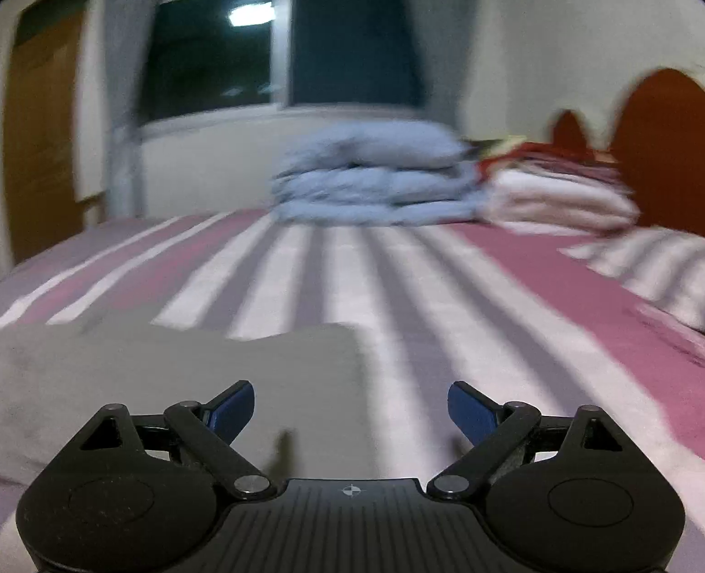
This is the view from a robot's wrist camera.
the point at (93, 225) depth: 60.6 in
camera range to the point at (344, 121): 64.8 in
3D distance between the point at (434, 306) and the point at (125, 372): 12.4 in
